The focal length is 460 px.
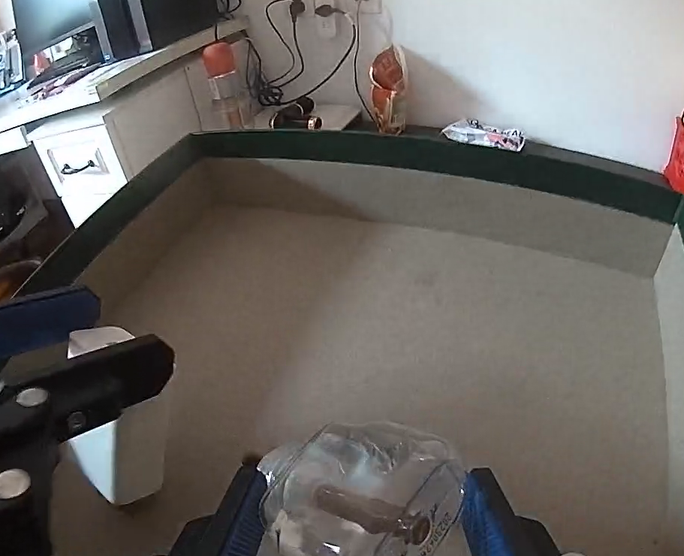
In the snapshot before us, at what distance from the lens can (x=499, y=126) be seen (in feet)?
3.578

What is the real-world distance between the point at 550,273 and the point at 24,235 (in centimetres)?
213.9

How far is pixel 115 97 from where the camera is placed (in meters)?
0.831

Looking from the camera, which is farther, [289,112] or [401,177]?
[289,112]

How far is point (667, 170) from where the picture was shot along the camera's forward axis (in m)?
0.925

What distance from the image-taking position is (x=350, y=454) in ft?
0.404

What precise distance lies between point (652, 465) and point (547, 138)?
1092mm

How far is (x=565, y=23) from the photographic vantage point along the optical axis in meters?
0.855

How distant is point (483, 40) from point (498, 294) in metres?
0.987

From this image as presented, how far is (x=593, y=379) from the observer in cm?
16.8

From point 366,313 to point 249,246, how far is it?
0.284 ft

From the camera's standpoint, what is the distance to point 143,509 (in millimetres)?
147

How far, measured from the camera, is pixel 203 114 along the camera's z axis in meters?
1.049

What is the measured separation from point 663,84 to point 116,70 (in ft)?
3.919

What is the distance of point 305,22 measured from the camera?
1.075 m

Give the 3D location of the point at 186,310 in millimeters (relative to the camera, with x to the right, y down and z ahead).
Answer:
(-78, 15, 225)

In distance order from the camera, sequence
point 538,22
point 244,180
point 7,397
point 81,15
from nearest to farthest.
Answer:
point 7,397, point 244,180, point 538,22, point 81,15

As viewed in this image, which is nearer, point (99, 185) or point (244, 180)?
point (244, 180)

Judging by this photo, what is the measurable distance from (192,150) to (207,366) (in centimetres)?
14.4

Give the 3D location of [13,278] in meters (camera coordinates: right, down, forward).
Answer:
(-1.375, -0.067, 1.593)

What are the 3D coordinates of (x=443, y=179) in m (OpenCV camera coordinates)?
(0.051, -0.052, 0.231)

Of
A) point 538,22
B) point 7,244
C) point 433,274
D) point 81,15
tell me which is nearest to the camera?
point 433,274

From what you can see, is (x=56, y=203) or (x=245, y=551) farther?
(x=56, y=203)
